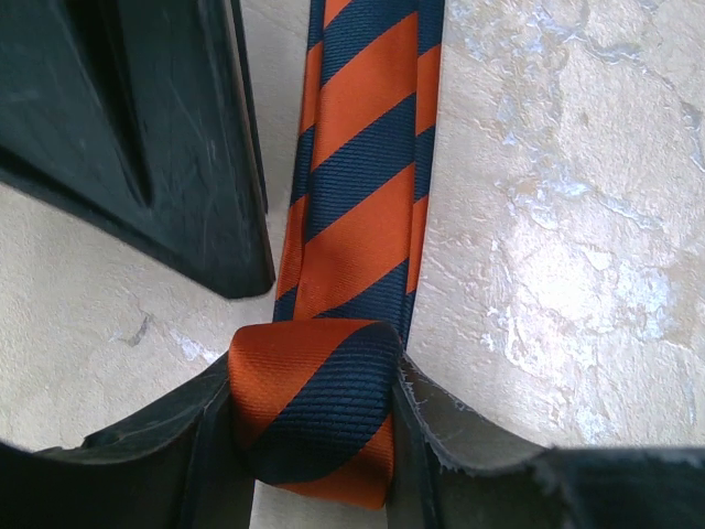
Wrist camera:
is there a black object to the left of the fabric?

Yes, at the upper left.

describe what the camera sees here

An orange and navy striped necktie-like fabric strip, rolled or folded at its near end between dark gripper fingers, lies on a pale textured surface beside a black hard-edged object.

Between the spot at 323,391 and the spot at 653,166, which is at greater depth?

The spot at 653,166.

From the camera, how far is the spot at 600,174? (Unit: centimetres)

Around 16.5 centimeters.

Tell me how far into the scene the spot at 559,276 sits, measured from the camera. (Unit: centimetres)

Around 15.8 centimeters.

Tell me which of the flat strip near 362,165 and the small roll near 318,408 is more distant from the lens.

The flat strip.

